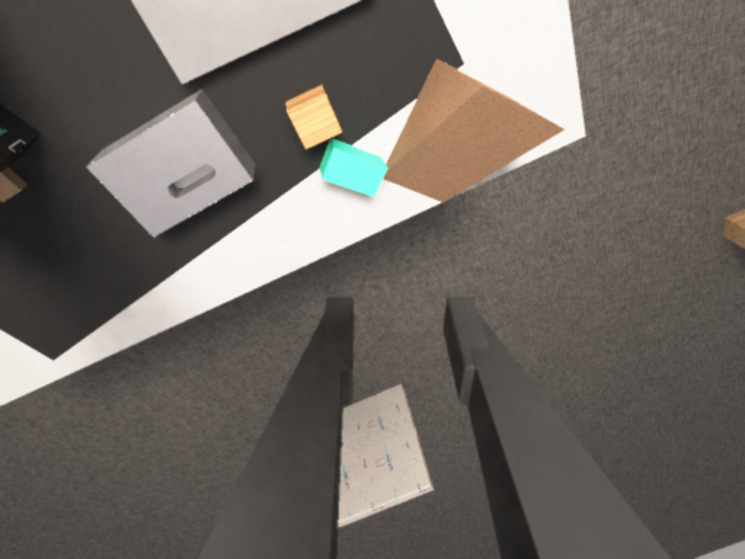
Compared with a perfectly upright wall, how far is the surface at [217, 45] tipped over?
90°.
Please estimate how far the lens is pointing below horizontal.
54°.
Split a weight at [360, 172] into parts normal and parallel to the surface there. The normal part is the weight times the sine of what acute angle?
90°.
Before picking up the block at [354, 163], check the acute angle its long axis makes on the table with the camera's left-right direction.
24°.
